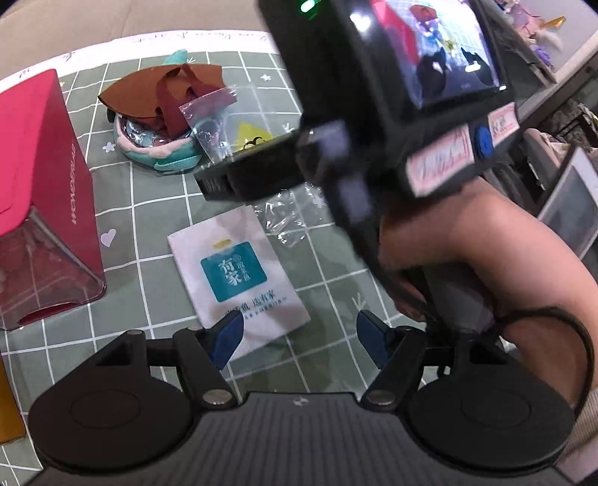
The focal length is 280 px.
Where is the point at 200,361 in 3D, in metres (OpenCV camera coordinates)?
(-0.030, 0.034, 0.076)

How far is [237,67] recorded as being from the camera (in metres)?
0.306

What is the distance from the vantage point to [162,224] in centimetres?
20.3

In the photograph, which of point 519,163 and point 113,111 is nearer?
point 113,111

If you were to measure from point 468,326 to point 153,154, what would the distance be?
23.9 cm

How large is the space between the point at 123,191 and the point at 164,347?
176 millimetres

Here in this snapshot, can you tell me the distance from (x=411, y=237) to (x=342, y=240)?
168 millimetres

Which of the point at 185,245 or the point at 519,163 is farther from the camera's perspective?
the point at 519,163

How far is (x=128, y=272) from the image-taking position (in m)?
0.181

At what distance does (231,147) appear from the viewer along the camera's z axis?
24.2 centimetres

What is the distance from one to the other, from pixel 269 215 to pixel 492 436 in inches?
8.73

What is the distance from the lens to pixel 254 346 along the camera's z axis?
0.193m

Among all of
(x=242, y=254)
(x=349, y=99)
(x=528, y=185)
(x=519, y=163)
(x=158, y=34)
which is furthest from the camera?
(x=519, y=163)

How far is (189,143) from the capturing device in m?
0.209

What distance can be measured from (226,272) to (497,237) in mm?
178

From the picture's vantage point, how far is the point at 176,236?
196 millimetres

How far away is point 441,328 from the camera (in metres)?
0.101

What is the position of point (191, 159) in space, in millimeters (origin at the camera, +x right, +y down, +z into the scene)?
(-93, -78, 217)

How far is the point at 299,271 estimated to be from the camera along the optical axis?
0.227 metres

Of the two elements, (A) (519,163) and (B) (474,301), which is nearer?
(B) (474,301)

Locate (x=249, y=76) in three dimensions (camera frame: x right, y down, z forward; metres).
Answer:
(-0.064, -0.223, 0.305)

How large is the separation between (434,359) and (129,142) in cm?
25.5

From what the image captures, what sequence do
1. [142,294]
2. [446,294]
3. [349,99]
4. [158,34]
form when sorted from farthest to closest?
[158,34] → [142,294] → [446,294] → [349,99]
